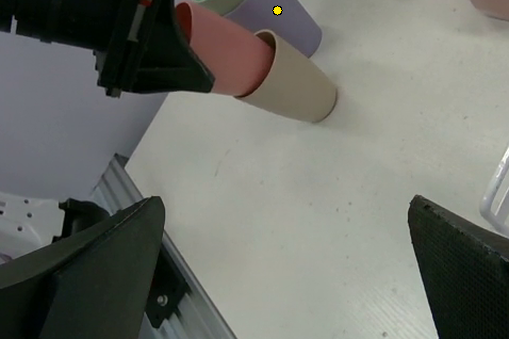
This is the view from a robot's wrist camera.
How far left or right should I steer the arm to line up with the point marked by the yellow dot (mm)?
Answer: 11 left
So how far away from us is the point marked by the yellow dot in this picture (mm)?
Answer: 480
